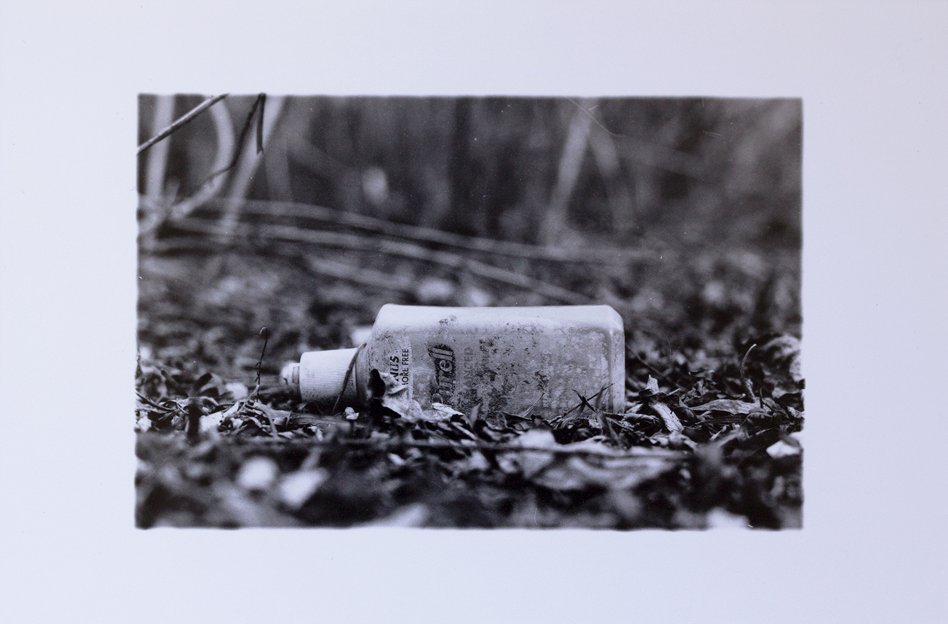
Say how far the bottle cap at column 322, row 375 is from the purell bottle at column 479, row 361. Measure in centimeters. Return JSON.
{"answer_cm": 7.0}
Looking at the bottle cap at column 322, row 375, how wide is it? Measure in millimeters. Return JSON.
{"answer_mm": 21}
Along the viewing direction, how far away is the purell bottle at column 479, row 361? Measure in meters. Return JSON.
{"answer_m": 0.285}
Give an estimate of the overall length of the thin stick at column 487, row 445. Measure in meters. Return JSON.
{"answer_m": 0.182}
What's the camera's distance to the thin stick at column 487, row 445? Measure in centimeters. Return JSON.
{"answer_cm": 28.7}
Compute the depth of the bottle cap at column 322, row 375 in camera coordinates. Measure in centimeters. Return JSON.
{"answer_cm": 30.0}
